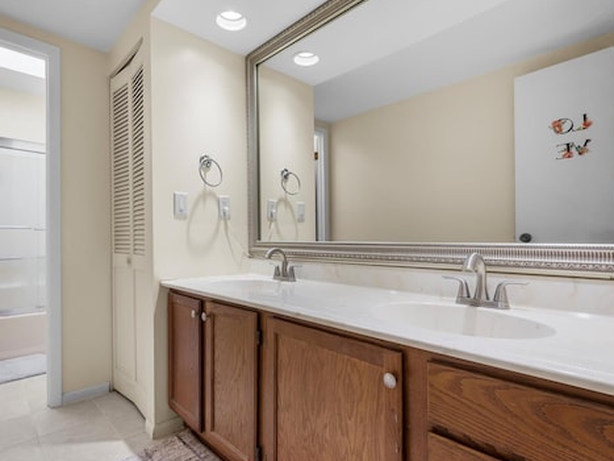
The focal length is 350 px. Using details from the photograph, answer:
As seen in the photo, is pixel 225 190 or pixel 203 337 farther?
pixel 225 190

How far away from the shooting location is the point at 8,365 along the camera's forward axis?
8.40ft

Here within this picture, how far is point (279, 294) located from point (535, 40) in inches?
48.7

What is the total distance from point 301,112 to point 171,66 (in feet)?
2.47

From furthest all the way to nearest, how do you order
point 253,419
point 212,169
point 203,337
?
point 212,169 > point 203,337 > point 253,419

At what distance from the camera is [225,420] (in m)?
1.42

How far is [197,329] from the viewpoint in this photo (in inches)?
60.7

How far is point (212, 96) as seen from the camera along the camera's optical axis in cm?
201

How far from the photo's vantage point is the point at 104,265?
225 centimetres

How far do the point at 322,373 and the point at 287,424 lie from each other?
0.89ft

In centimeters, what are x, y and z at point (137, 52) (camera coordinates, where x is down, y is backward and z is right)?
(-104, -194, -100)

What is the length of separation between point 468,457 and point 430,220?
2.81 feet

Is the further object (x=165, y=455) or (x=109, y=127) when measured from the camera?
(x=109, y=127)

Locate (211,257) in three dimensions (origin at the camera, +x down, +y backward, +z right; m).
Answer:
(0.16, -1.99, -0.57)

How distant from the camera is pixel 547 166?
1.17 metres

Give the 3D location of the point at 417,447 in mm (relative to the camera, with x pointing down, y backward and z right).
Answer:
(511, -853, 255)

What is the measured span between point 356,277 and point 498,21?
110 centimetres

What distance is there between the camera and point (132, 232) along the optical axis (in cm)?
199

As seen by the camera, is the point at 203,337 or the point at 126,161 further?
the point at 126,161

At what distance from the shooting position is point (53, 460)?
1504mm

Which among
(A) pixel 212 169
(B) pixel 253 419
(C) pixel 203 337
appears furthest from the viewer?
(A) pixel 212 169

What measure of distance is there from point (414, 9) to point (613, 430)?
5.02 feet

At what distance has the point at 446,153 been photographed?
139 cm
